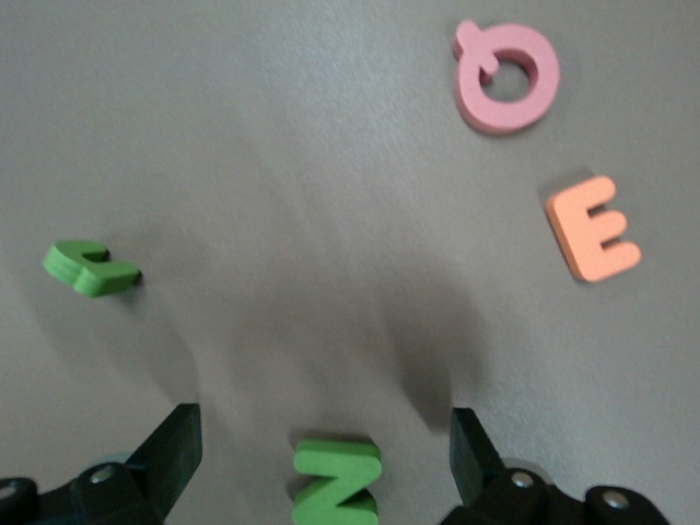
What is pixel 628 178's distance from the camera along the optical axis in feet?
0.474

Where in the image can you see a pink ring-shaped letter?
(506, 78)

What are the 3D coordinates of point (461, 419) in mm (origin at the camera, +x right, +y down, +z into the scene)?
(35, 50, 139)

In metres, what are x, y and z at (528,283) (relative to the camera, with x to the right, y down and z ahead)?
(0.062, 0.006, 0.149)

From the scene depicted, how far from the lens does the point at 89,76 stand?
0.152 meters

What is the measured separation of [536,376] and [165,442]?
0.409 feet

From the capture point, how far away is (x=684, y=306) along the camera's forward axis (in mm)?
147

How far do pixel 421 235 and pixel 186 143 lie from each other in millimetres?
91

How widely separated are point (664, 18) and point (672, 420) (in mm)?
138

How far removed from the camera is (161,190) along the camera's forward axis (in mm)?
154

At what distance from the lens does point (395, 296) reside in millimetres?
152

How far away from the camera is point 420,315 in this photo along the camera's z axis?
15.2 centimetres

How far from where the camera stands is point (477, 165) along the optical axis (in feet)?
0.482

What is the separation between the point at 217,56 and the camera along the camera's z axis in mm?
149

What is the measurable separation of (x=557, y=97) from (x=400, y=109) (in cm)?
5.3
